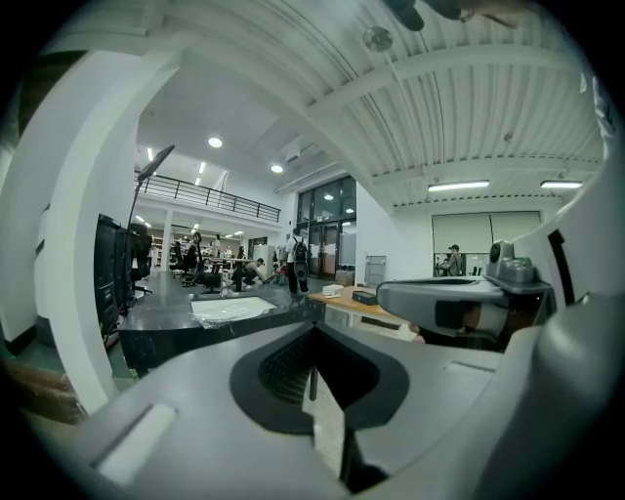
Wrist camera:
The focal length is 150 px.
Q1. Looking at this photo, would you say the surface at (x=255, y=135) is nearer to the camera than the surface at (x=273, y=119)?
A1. No

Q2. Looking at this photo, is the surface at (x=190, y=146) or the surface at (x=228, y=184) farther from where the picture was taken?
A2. The surface at (x=228, y=184)

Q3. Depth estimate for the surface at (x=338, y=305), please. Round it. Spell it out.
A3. One hundred thirty-three centimetres

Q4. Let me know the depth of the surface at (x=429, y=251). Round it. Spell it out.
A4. Three hundred forty-nine centimetres

